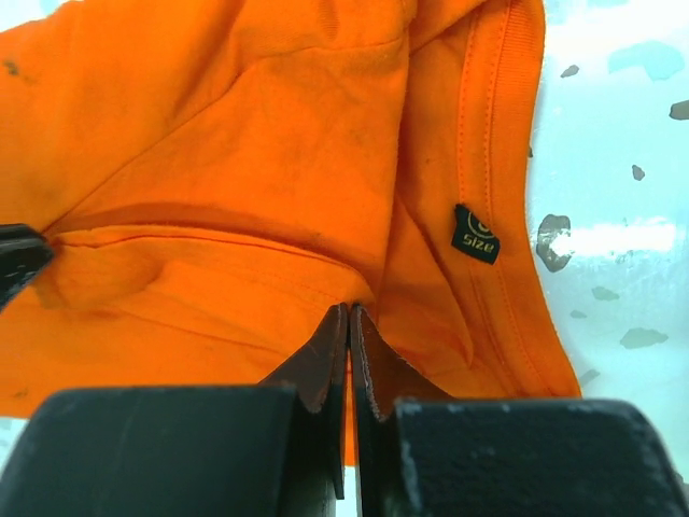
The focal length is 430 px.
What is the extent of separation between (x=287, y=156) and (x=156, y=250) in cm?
7.4

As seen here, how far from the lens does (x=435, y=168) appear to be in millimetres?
144

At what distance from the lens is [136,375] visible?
228mm

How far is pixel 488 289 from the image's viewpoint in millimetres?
153

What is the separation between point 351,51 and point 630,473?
0.389ft

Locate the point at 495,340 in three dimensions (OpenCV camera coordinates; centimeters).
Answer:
(5.4, 2.9, 16.0)

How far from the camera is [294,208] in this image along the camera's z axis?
0.526 feet

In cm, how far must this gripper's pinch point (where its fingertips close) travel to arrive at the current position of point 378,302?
1.8

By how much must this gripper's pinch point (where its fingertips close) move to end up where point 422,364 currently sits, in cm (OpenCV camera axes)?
(2.8, 2.1, 1.5)

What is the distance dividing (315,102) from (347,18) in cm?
2.9

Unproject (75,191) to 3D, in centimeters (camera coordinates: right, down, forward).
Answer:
(-12.1, -3.2, 18.3)

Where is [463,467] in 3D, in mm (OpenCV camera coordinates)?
(8, 14, 30)

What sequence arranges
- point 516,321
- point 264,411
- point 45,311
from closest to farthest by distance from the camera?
point 264,411 → point 516,321 → point 45,311

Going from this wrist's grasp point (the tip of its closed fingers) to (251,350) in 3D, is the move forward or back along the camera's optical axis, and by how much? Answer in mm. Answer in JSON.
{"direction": "forward", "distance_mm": 48}

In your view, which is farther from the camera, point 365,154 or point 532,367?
point 532,367

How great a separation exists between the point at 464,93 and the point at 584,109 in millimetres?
37

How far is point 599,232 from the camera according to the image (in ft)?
0.46

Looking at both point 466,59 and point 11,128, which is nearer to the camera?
point 466,59

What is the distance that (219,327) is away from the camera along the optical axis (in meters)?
0.20

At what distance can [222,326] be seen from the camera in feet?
0.64

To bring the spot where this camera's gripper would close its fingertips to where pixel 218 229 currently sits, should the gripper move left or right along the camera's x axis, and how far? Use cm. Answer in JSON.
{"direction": "left", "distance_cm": 5.4}

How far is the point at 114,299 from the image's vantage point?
0.21 m

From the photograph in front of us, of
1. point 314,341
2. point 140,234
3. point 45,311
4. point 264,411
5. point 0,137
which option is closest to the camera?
point 264,411

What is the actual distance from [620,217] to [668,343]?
0.160 feet

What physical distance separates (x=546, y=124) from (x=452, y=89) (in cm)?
3.2

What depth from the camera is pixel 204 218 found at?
175 millimetres

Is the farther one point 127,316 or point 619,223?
point 127,316
